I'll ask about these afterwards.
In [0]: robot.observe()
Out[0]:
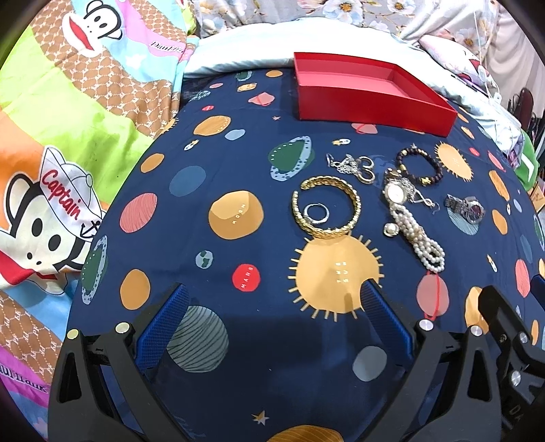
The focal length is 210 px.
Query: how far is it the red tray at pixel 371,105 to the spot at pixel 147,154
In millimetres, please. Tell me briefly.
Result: That's roughly 300 mm.
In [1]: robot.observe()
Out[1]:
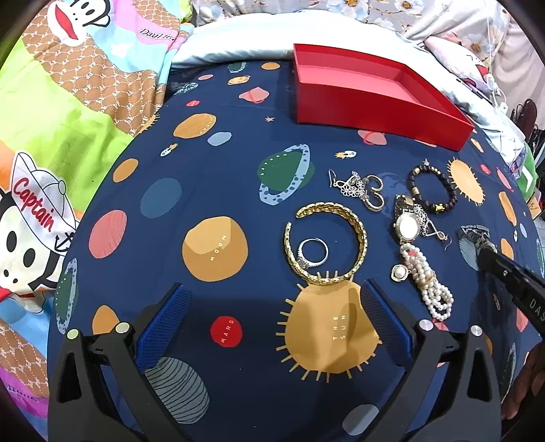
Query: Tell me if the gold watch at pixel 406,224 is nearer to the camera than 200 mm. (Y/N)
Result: Y
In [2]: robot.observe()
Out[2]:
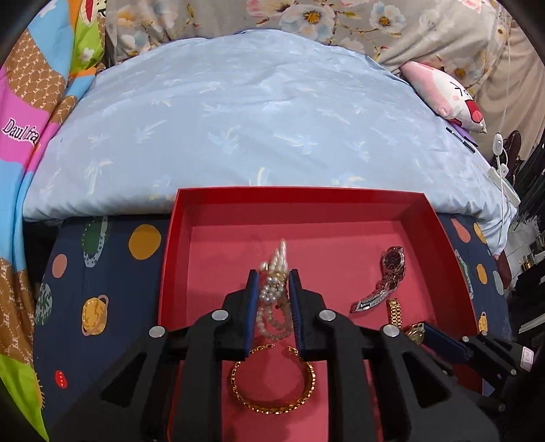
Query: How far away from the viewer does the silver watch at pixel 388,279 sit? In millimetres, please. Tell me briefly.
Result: 164 mm or so.
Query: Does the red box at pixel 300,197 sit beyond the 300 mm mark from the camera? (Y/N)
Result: N
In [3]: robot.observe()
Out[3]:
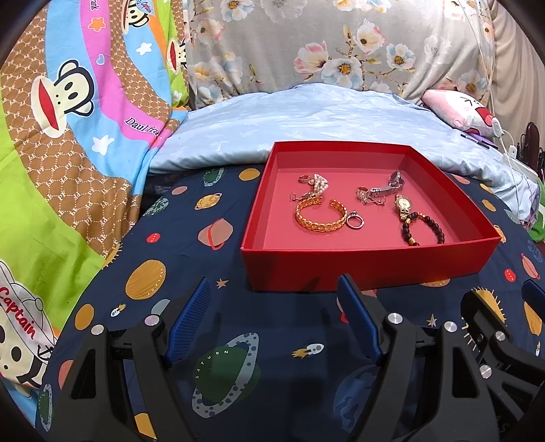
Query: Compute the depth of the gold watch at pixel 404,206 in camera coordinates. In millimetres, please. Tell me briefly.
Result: 218 mm, roughly.
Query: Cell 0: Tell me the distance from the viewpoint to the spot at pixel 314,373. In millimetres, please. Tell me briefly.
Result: 102 mm or so.
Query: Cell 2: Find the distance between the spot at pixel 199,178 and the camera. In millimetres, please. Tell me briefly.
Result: That's 171 mm.
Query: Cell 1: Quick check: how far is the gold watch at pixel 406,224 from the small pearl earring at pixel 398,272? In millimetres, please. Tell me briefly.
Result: 38 mm or so.
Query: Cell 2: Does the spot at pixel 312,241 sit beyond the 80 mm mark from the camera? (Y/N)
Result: Y
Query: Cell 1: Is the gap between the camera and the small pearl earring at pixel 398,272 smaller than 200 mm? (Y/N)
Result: Y
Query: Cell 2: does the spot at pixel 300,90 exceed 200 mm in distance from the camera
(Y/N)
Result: Y
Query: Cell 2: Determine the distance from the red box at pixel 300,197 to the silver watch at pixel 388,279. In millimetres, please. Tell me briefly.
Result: I get 110 mm.
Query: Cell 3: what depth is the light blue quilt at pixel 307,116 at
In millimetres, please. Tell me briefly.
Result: The camera is 529 mm from the light blue quilt at pixel 307,116.
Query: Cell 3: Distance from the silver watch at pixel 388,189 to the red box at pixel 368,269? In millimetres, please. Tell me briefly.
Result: My estimate is 168 mm.
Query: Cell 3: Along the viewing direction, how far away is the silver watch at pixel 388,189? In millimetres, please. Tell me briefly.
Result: The silver watch at pixel 388,189 sits about 254 mm away.
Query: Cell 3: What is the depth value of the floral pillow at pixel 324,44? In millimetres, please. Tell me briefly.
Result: Estimated at 719 mm.
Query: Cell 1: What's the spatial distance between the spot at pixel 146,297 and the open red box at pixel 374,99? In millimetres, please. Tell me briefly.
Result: Around 261 mm.
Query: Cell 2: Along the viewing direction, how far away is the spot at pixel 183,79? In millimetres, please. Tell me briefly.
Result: 308 mm.
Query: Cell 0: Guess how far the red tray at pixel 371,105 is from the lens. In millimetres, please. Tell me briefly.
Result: Approximately 210 mm.
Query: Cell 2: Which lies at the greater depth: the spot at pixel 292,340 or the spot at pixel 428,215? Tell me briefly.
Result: I think the spot at pixel 428,215.
